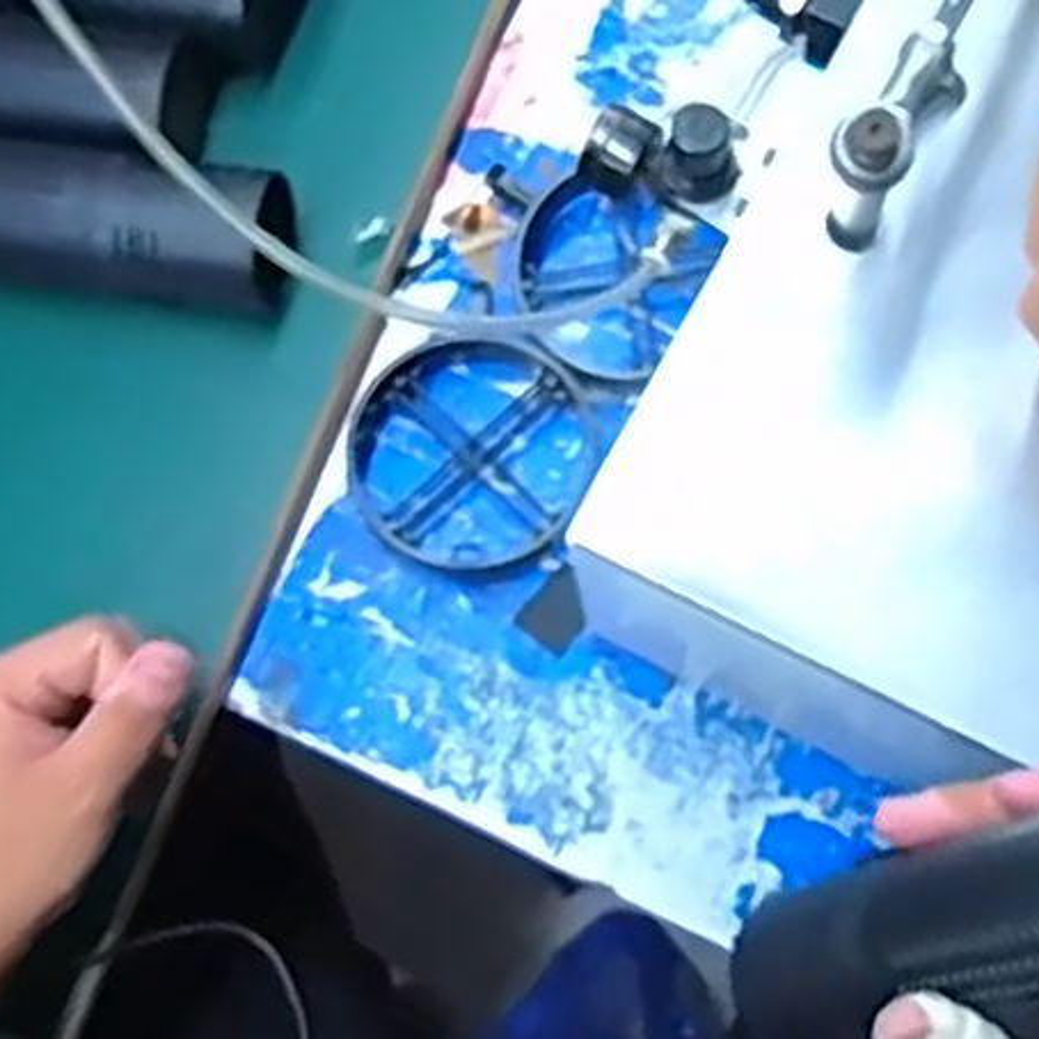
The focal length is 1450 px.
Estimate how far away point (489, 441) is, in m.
0.58
